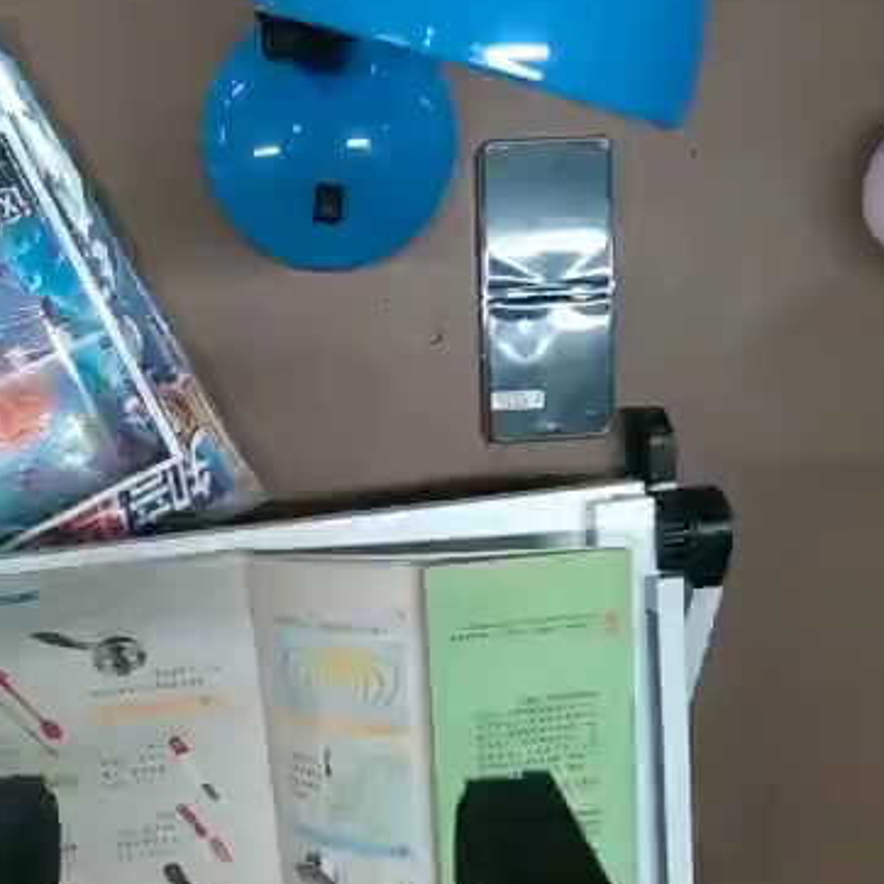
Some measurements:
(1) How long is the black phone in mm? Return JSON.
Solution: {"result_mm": 170}
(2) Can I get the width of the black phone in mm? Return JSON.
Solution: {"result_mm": 77}
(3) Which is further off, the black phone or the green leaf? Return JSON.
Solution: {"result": "black phone"}
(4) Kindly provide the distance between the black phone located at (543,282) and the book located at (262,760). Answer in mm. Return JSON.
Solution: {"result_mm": 303}
